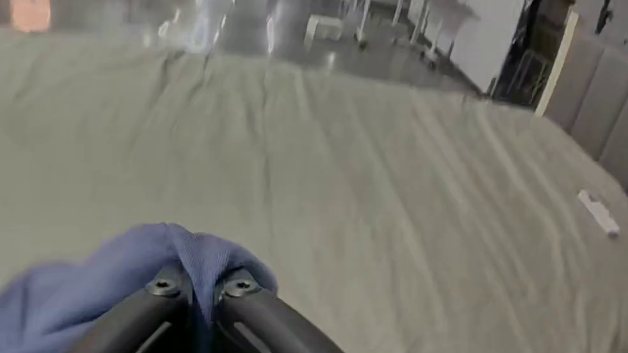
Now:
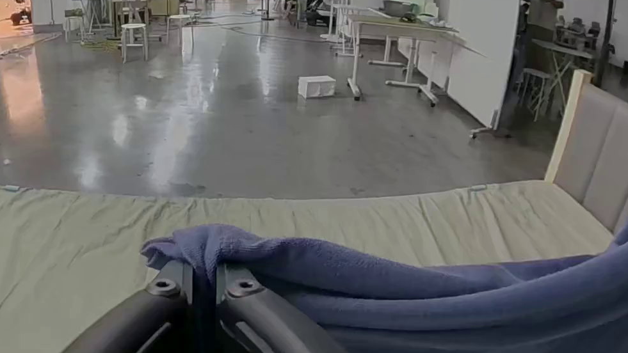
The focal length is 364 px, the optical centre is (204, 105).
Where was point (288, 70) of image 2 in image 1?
[298, 14]
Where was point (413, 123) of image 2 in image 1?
[413, 76]
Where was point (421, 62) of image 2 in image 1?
[428, 28]
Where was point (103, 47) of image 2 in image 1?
out of view
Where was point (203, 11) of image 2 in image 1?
out of view
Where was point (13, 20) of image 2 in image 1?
out of view
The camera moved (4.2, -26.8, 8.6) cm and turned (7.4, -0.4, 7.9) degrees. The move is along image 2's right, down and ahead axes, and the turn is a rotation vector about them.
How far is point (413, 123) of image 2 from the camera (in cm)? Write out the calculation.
In image 1: (413, 76)
Lens distortion: too large to triangulate
Depth ≈ 256.6 cm
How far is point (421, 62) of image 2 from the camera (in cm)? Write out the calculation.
In image 1: (428, 28)
Lens distortion: too large to triangulate
Depth ≈ 363.7 cm
